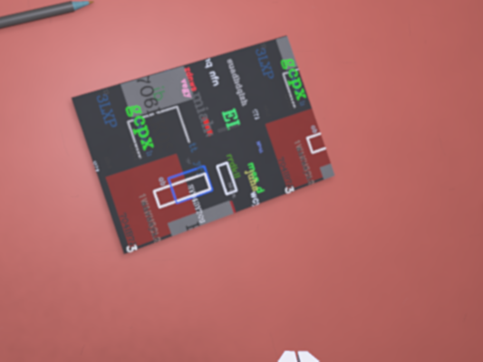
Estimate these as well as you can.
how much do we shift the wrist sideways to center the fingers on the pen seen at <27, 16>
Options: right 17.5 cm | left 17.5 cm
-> left 17.5 cm
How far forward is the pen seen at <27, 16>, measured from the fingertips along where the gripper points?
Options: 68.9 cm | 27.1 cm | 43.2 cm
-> 27.1 cm
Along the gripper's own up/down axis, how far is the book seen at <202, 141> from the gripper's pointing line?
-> Up 1.6 cm.
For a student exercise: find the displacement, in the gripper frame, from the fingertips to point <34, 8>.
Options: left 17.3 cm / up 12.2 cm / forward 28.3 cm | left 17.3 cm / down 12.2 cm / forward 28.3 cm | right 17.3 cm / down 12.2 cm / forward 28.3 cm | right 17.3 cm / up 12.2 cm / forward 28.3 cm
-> left 17.3 cm / up 12.2 cm / forward 28.3 cm
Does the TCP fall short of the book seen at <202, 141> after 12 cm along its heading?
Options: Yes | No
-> Yes
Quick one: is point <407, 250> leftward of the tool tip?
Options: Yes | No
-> No
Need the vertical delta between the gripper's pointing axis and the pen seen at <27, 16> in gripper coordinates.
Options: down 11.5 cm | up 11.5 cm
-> up 11.5 cm
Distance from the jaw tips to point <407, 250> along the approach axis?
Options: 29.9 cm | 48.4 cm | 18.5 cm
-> 29.9 cm
